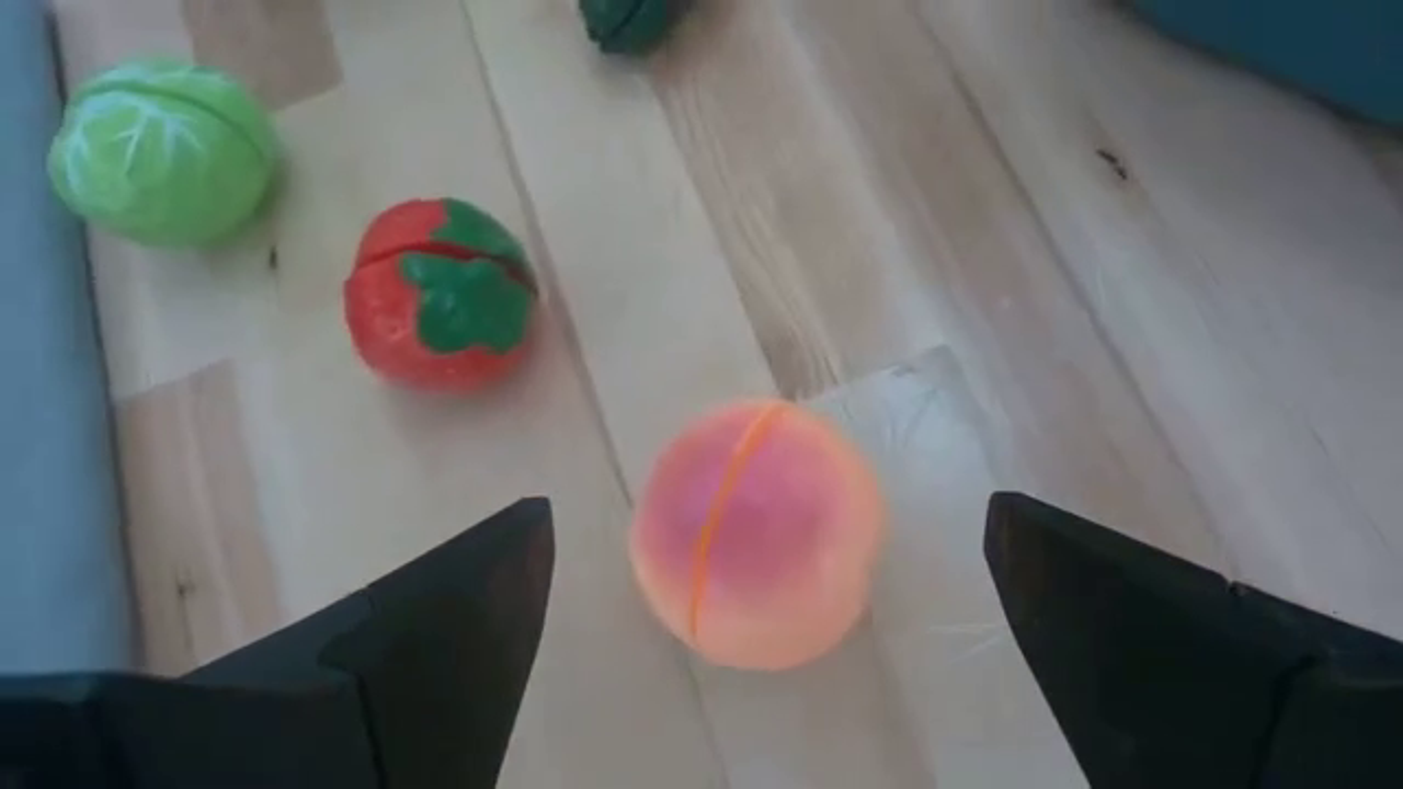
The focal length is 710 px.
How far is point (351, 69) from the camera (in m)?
0.221
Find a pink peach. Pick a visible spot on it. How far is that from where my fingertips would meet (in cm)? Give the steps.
Where the fingertips would meet: pixel (772, 520), depth ≈ 10.9 cm
Pink peach: pixel (757, 535), depth ≈ 12.7 cm
Forward = object depth - fingertip depth = 12.7 - 10.9 = 1.8 cm
Right of the fingertips ≈ -0.1 cm
Down from the fingertips ≈ 0.6 cm
Straight-line distance = √(forward² + right² + down²) = √(1.8² + (-0.1)² + 0.6²) = 1.9 cm
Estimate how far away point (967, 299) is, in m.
0.179
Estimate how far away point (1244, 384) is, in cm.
16.6
